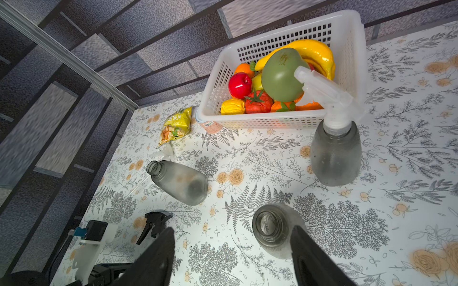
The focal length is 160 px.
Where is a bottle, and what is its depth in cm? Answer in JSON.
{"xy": [182, 181], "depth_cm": 34.6}
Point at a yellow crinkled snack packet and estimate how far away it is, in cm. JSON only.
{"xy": [177, 124], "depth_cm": 55.3}
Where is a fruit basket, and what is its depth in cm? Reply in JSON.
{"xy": [337, 29], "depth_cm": 37.5}
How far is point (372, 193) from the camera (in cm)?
27.9
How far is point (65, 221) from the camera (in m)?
0.599
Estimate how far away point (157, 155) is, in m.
0.565
